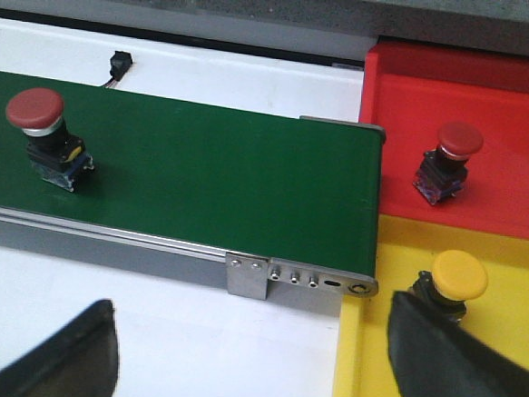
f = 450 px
[request] As the gripper's camera sees it, which way, up or down, to aim at the red button at x=34, y=109? Format: JSON
[reply] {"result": "up"}
[request] Measure the sideways offset of the yellow button at x=459, y=276 from the jaws. [centimeters] Format: JSON Count right as positive.
[reply] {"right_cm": 14.1}
[request] my fingertips and the yellow tray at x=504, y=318: how far apart in centimeters? Format: JSON
[reply] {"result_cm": 33.3}
